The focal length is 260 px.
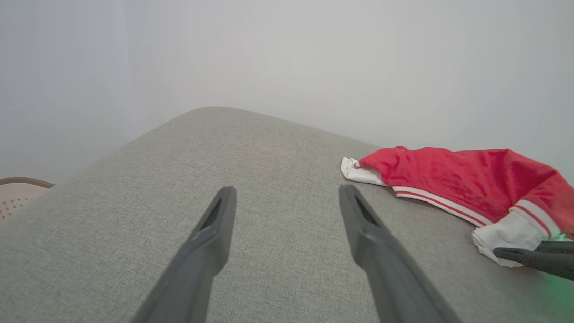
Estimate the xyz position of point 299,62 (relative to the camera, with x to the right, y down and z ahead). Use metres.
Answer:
(0.030, -0.237, 0.612)

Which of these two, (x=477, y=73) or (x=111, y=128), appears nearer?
(x=477, y=73)

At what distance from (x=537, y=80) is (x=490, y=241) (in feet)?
1.551

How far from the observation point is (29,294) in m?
0.197

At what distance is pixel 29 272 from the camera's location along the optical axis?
0.211 metres

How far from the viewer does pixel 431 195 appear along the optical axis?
0.334 metres

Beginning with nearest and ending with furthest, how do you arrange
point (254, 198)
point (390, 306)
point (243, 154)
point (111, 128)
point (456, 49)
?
point (390, 306) < point (254, 198) < point (243, 154) < point (456, 49) < point (111, 128)

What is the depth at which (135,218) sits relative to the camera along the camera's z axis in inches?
10.28

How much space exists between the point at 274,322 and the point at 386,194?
8.50 inches

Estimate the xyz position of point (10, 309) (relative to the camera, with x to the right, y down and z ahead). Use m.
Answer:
(-0.213, 0.114, 0.187)

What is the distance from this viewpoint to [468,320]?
0.734 ft

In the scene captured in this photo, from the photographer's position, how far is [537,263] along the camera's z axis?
0.780ft

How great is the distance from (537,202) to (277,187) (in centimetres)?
28.9

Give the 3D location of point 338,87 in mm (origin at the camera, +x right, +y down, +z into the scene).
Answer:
(125, -180, 618)

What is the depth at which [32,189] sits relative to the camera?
0.594 metres

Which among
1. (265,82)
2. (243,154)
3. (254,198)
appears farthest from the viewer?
(265,82)

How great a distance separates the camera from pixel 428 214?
32.4 centimetres

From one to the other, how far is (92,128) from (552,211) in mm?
992

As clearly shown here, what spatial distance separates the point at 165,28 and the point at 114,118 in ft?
1.126

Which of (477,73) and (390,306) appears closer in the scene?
(390,306)

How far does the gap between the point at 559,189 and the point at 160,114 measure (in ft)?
2.923

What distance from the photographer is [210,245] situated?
0.253ft

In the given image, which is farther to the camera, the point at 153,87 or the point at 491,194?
the point at 153,87
